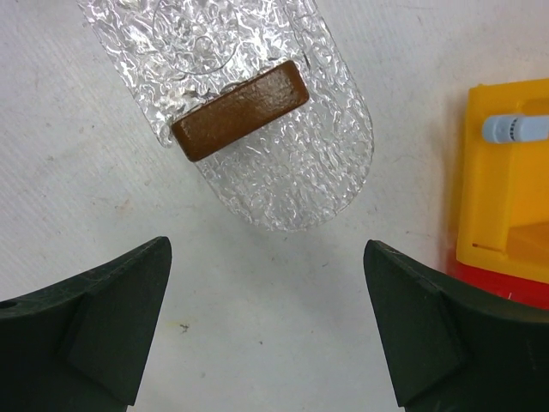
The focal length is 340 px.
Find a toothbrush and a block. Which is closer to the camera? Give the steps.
Toothbrush: at (515, 129), depth ~ 17.4 cm
Block: at (240, 112), depth ~ 14.0 cm
Comparison: 14.0 < 17.4
Closer: block
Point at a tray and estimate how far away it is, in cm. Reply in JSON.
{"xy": [317, 172], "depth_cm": 23.7}
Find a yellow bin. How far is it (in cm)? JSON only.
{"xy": [497, 215], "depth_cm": 21.6}
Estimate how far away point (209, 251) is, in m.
0.24
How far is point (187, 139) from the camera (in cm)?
14.0
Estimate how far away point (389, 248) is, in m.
0.13
